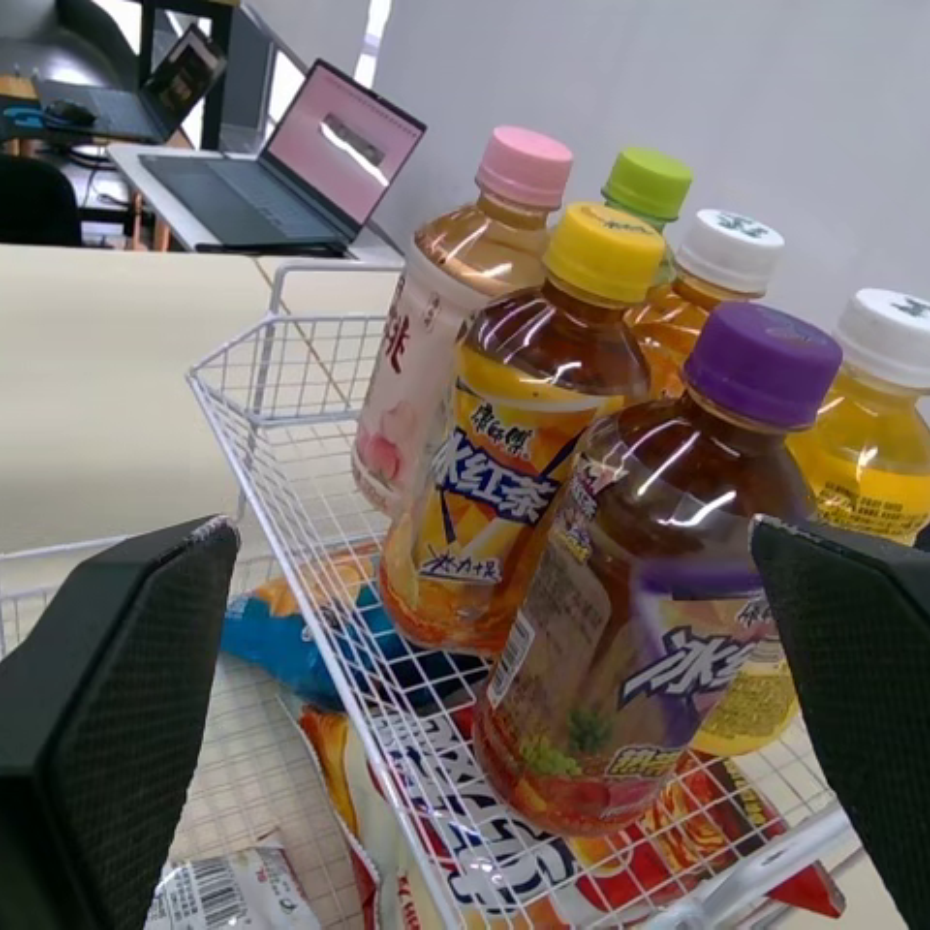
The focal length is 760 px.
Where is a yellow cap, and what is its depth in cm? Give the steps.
Position in the image: (603, 250)
Opposite edges: (557, 229), (653, 274)
Size in the image = sqrt((653 - 557)**2 + (274 - 229)**2) = 106 px
True size ~ 2.8 cm
Depth = focal length * true size / size in the image = 760 * 2.8 / 106 = 20.1 cm
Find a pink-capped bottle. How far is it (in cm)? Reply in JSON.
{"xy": [479, 252], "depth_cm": 26.1}
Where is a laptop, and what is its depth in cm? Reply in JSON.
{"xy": [303, 198], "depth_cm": 120.4}
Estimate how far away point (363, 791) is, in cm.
30.9
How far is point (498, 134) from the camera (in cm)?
25.9
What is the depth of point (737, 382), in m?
0.164
